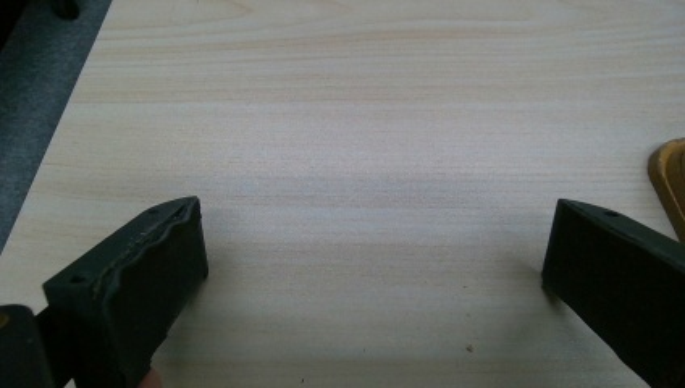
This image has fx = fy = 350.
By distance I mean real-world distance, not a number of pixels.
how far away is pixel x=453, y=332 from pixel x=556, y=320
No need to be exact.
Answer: approx. 3 centimeters
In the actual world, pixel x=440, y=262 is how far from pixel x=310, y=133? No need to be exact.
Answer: approx. 6 centimeters
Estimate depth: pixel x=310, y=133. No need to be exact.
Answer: approx. 12 centimeters
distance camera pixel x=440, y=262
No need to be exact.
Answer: approx. 10 centimeters
